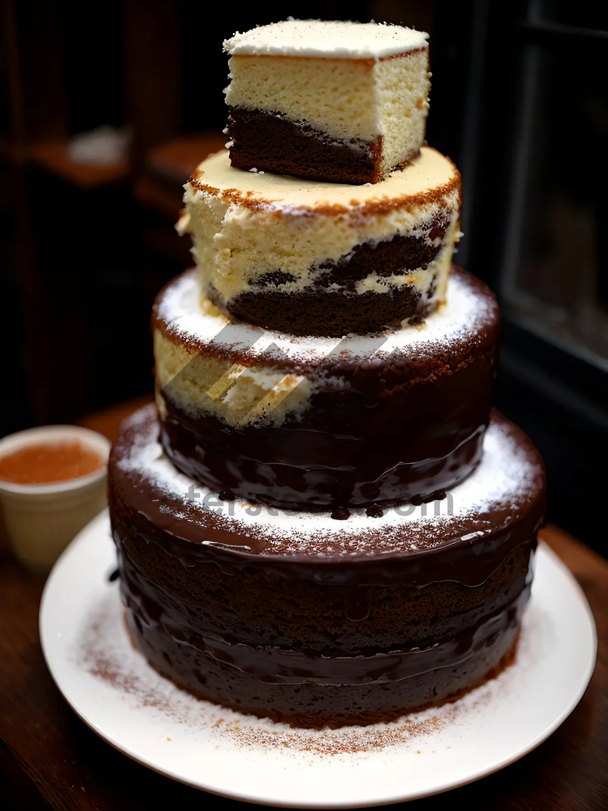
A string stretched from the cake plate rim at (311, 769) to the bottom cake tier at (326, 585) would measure 9.1 cm.
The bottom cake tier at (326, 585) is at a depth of 60.9 cm.
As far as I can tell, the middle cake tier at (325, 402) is 60.1 cm from the camera.
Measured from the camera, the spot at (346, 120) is 59.5 cm away.
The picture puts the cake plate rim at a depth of 62.4 cm.
